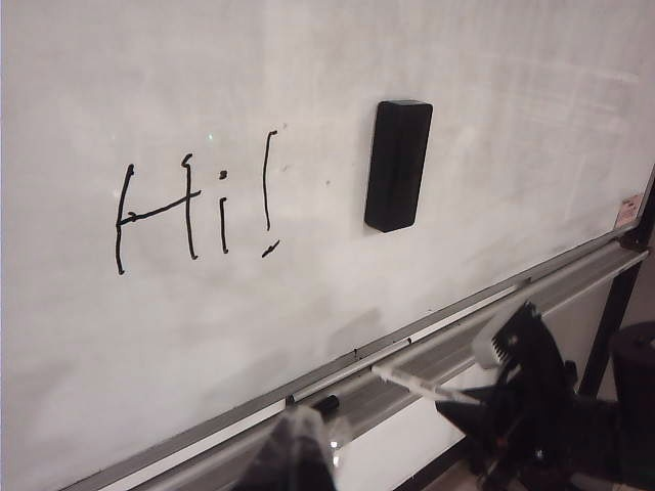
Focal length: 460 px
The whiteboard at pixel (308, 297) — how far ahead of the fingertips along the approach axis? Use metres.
I'd say 0.312 metres.
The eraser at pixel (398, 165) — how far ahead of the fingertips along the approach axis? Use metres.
I'd say 0.350 metres.
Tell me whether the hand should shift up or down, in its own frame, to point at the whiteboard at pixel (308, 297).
Move the gripper down.
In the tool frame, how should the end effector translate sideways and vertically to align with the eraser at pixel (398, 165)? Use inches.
Move the gripper 2.5 inches to the right and 2.5 inches down.
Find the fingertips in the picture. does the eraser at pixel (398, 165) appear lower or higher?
The eraser at pixel (398, 165) is higher in the picture.
